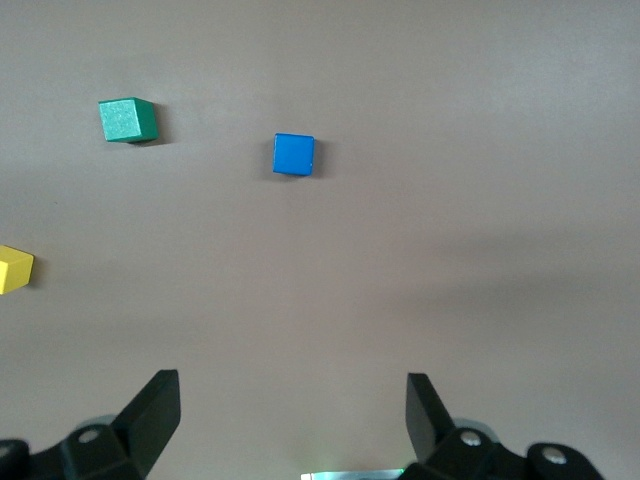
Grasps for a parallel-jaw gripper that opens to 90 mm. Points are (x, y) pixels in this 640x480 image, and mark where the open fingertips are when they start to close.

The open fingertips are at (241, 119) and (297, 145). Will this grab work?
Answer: No

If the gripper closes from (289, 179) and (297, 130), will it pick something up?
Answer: Yes

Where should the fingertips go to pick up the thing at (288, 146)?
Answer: [[268, 152], [321, 157]]

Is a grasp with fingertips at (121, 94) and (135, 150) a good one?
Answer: Yes

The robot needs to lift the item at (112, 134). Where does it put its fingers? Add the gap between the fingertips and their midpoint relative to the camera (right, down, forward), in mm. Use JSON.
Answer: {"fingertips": [[129, 92], [137, 149]], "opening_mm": 75, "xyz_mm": [-255, -162, 518]}

